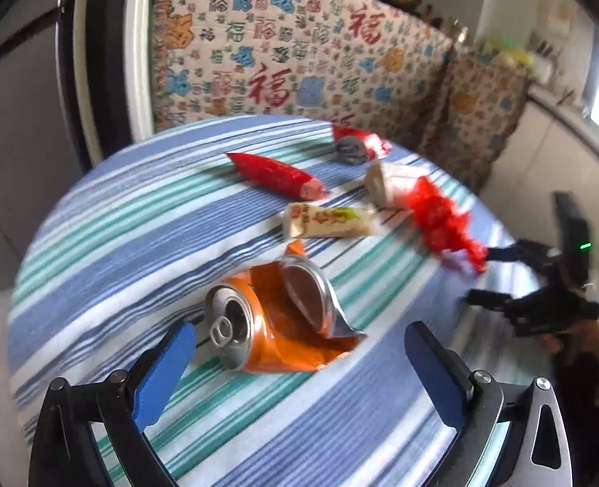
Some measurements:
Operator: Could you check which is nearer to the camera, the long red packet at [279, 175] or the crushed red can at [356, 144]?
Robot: long red packet
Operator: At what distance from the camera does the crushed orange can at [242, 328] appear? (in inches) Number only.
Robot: 4.8
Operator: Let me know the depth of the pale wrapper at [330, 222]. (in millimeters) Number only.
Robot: 219
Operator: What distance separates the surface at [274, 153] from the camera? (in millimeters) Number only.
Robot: 335
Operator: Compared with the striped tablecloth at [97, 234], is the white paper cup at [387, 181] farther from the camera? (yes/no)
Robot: yes
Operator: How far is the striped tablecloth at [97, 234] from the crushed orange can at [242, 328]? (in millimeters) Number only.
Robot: 187
